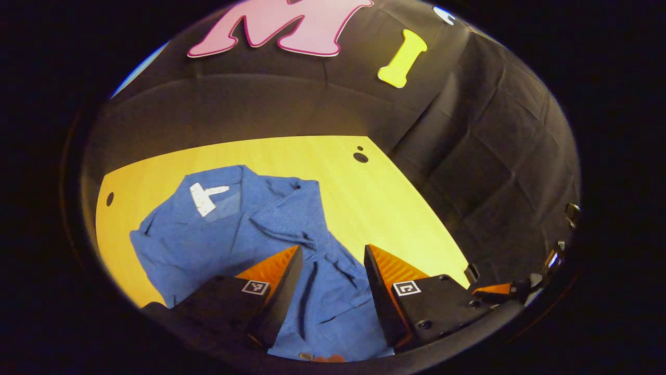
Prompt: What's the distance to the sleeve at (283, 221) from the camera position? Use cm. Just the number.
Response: 28.4

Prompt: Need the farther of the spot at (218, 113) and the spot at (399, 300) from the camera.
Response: spot at (218, 113)

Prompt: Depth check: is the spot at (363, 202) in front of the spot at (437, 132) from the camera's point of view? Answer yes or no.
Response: Yes

